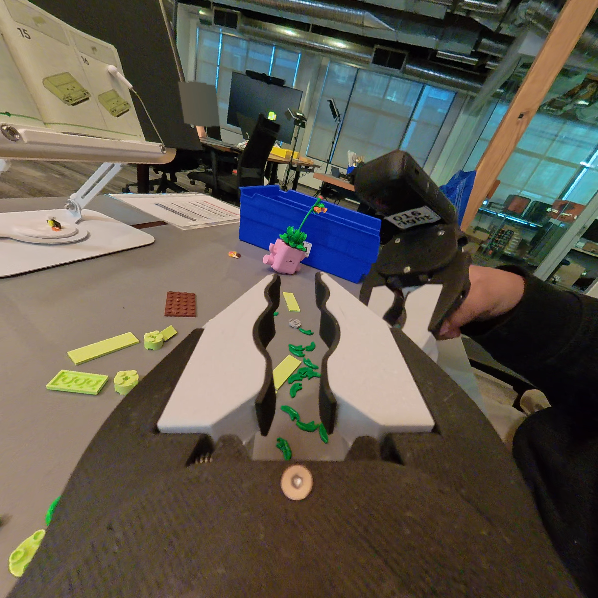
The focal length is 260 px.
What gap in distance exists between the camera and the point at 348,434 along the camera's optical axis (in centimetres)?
7.2

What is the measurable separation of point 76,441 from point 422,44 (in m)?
5.798

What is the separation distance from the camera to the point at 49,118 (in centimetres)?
25.4

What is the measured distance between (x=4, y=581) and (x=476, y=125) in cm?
667.6

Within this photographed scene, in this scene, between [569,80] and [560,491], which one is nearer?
[560,491]

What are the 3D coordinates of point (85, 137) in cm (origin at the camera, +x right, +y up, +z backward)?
(-21.7, 16.4, -27.4)

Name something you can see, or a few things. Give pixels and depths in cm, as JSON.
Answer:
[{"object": "gray tabletop", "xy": [88, 304], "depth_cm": 27.7}]

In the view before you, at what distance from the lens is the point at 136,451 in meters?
0.058

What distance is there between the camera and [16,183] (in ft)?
7.256

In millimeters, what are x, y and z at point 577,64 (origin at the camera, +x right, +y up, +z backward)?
(2943, 2463, -2799)

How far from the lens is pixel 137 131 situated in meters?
0.360

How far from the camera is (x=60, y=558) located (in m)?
0.044

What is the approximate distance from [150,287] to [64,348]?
122 millimetres

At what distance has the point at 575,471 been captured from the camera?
0.213 metres

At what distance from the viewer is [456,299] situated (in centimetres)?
19.3

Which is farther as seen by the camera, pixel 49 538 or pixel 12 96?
pixel 12 96

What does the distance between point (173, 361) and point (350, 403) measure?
54mm

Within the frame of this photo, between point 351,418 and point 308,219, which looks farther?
point 308,219
